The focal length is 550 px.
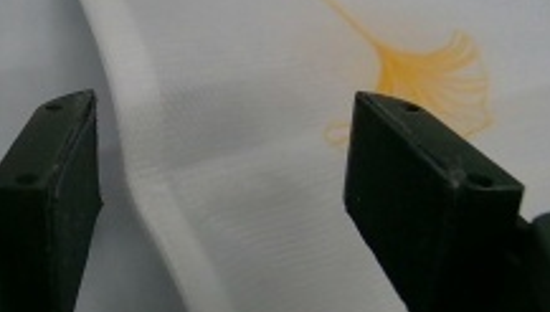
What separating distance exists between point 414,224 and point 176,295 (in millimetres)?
59

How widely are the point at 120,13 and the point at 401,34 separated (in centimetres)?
8.6

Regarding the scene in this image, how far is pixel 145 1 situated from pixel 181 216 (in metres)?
0.059

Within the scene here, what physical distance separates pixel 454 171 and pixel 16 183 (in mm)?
59

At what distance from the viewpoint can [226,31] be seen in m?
0.149

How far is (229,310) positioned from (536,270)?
0.068 m

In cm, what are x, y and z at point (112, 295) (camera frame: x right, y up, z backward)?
(-3.5, -3.0, -11.7)

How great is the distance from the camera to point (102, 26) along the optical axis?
0.125m

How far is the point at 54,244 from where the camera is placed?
71 millimetres

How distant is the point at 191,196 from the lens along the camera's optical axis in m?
0.127

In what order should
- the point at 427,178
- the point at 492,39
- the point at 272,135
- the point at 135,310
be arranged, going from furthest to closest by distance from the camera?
the point at 492,39 → the point at 272,135 → the point at 135,310 → the point at 427,178

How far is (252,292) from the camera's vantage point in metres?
0.128

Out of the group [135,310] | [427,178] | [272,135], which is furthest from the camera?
[272,135]

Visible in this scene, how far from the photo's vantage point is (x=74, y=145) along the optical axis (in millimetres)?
81

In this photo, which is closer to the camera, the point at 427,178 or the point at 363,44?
the point at 427,178

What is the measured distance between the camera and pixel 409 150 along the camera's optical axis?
0.088 metres

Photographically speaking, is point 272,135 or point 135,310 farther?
point 272,135

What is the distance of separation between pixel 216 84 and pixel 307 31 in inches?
1.32

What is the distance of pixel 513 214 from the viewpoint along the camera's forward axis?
0.258ft

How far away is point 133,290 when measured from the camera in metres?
0.116

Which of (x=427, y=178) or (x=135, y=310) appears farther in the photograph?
(x=135, y=310)

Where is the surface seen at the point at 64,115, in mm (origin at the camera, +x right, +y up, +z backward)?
(-36, 7, -89)

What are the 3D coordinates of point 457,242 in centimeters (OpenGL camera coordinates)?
(2.3, -1.1, -7.9)
